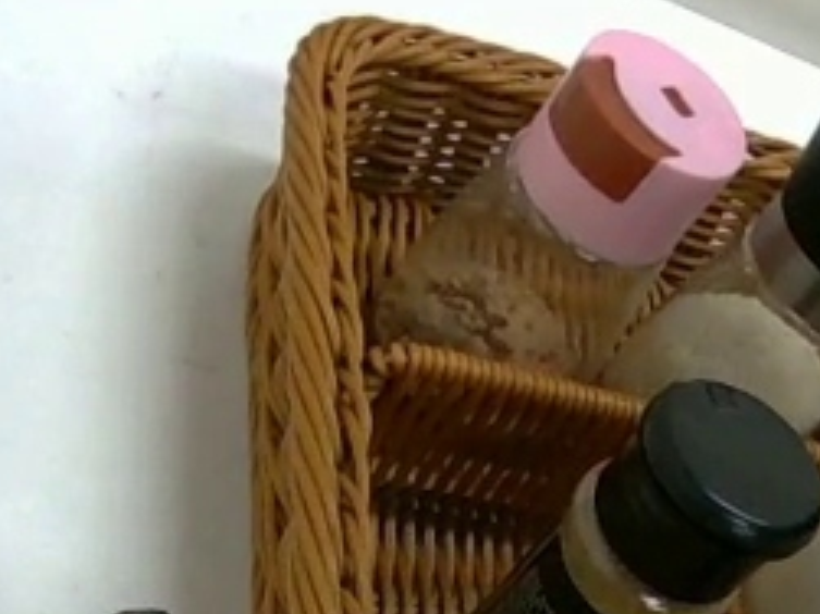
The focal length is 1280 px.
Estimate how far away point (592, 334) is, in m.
0.33
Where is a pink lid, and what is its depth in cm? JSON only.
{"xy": [635, 138], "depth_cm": 28.7}
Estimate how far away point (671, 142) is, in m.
0.29
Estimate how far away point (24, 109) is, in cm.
35.5
